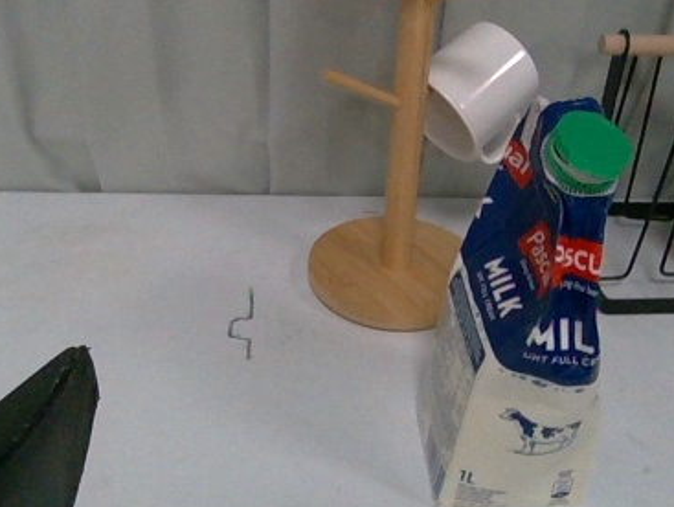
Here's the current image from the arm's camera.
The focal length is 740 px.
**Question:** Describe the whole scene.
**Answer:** A carton of Pascual milk stands on a white surface in front of a wooden mug stand with a white mug hanging from it. Part of a black wire rack with a wooden handle is at the right, and a pale cloth hangs behind everything. A dark gripper finger shows at the lower left.

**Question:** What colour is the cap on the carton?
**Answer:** Green

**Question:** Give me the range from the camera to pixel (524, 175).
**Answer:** 29.8 centimeters

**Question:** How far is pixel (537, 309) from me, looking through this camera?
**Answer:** 28.5 centimeters

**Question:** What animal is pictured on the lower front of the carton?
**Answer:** A cow is pictured on the lower front of the carton.

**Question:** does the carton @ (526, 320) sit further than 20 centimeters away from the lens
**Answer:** yep

